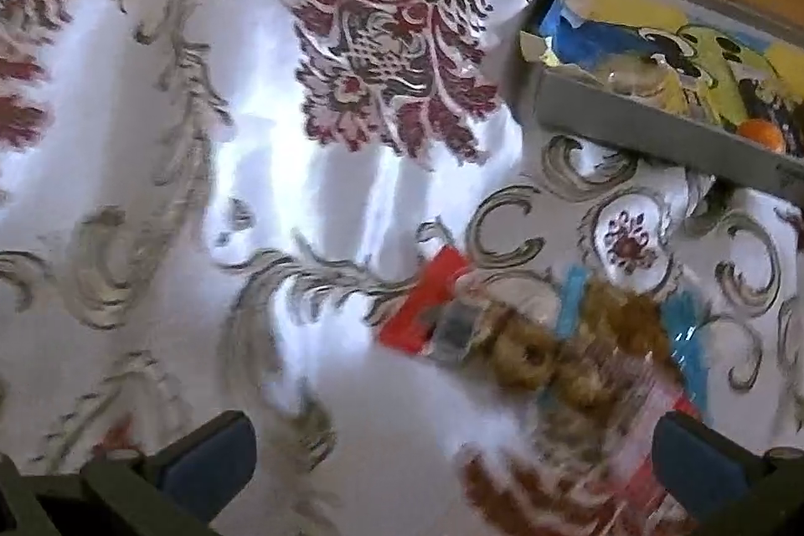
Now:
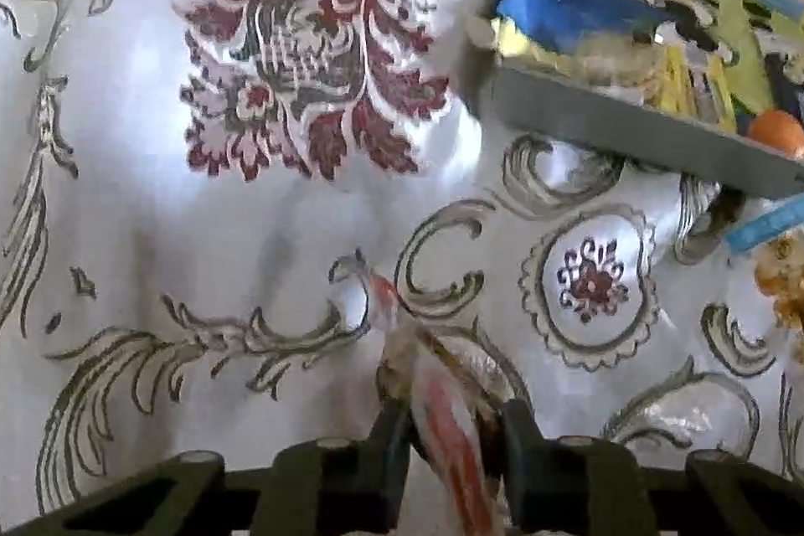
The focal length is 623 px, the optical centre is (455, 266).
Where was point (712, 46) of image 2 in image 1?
[696, 73]
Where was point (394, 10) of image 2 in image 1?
[454, 26]
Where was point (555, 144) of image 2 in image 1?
[584, 143]
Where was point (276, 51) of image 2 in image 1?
[363, 50]
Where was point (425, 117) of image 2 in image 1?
[481, 116]
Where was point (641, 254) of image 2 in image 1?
[660, 226]
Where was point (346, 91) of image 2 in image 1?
[423, 87]
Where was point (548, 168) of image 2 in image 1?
[580, 162]
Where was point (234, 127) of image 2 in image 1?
[336, 108]
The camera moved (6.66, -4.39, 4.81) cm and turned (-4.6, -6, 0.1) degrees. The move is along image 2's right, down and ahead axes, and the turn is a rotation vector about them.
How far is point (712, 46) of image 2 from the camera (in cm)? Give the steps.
Match in image 1: (696, 73)
Lens distortion: too large to triangulate
Depth ≈ 36.9 cm
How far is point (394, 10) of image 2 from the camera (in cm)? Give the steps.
Match in image 1: (454, 26)
Lens distortion: too large to triangulate
Depth ≈ 29.6 cm
